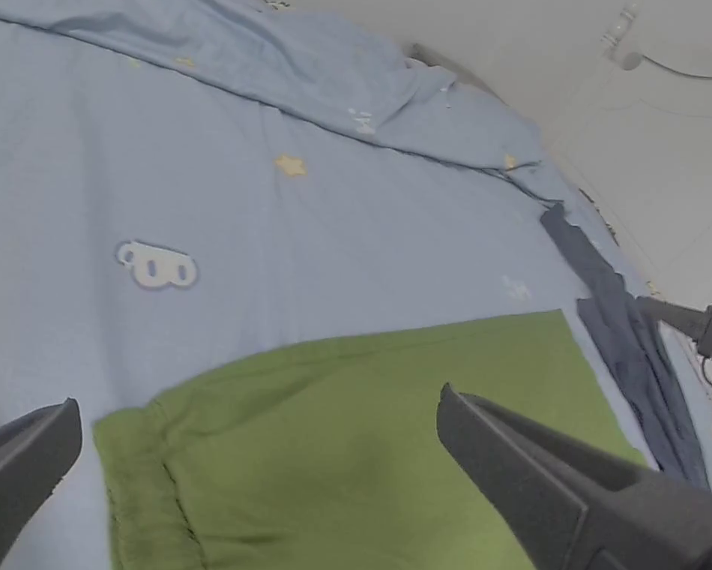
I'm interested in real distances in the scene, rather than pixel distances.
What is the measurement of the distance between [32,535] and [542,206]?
0.882 meters

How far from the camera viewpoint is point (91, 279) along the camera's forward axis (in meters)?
0.185

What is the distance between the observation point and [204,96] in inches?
14.02

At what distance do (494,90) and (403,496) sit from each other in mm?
1835

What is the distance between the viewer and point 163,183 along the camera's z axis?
10.08 inches

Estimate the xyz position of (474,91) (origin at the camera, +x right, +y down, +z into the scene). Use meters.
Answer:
(0.277, -0.408, 0.791)

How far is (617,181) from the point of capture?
40.95 inches

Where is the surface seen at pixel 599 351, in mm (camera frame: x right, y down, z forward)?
(337, 99, 515)

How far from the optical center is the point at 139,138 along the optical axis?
0.268 m

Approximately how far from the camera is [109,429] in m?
0.139

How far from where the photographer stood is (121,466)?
13.0cm

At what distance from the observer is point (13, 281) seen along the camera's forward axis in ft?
0.506

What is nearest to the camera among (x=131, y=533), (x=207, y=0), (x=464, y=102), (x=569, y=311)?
(x=131, y=533)

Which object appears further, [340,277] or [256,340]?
[340,277]

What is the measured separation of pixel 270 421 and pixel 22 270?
0.515 ft

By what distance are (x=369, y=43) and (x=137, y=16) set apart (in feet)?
1.414

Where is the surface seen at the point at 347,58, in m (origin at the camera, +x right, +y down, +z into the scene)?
(-0.001, -0.340, 0.530)

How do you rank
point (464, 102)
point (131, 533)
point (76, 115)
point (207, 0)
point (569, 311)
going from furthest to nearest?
point (464, 102)
point (569, 311)
point (207, 0)
point (76, 115)
point (131, 533)

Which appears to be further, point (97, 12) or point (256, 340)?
point (97, 12)

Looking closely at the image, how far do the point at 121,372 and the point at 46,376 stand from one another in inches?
1.45

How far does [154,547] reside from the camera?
121mm

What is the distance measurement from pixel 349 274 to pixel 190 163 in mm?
159

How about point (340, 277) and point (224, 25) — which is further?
point (224, 25)
